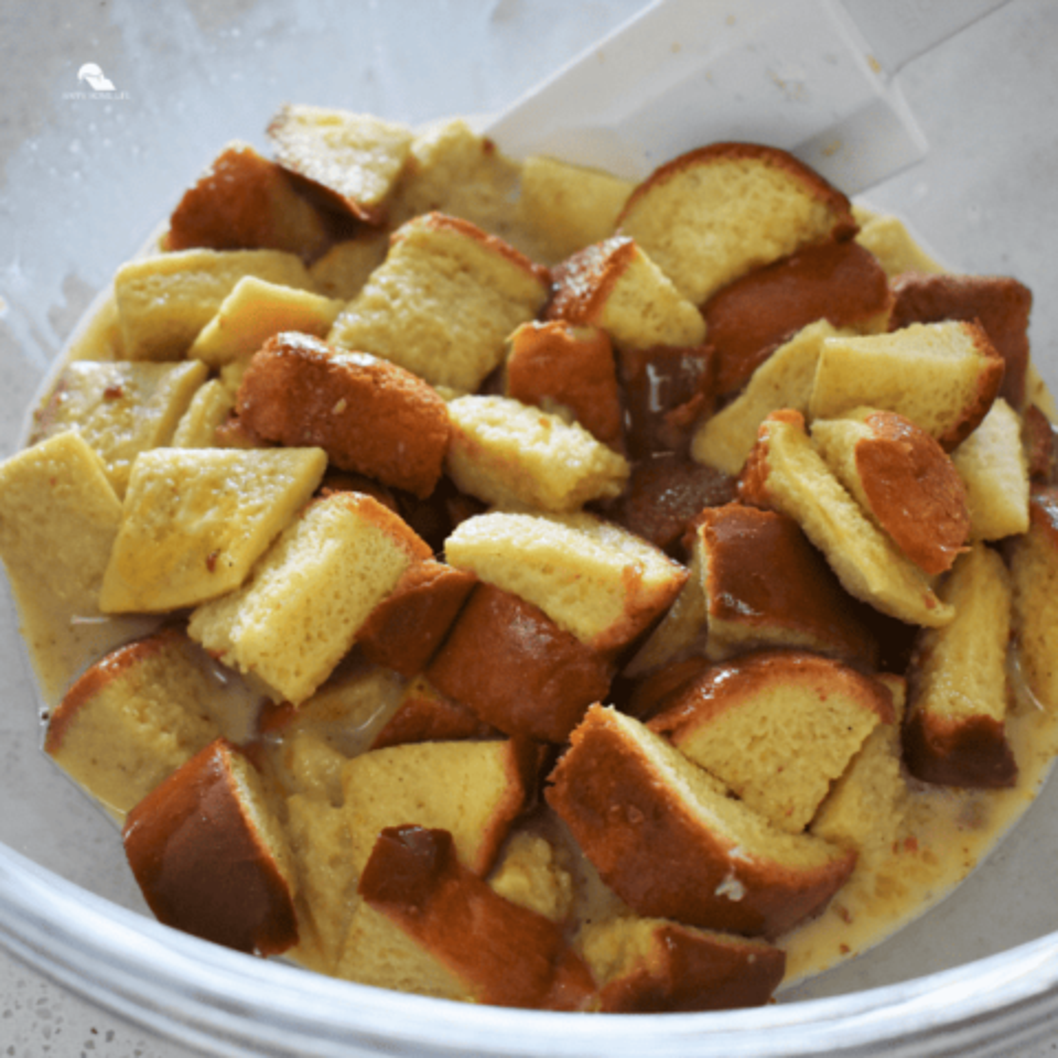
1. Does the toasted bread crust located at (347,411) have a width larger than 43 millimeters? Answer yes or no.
no
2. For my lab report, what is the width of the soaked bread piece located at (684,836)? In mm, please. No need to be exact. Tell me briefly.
About 27 millimeters, judging by the image.
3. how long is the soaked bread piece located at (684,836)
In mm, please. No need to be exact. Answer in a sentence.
I make the soaked bread piece located at (684,836) about 52 millimeters.
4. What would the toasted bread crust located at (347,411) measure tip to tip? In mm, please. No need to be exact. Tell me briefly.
Approximately 41 millimeters.
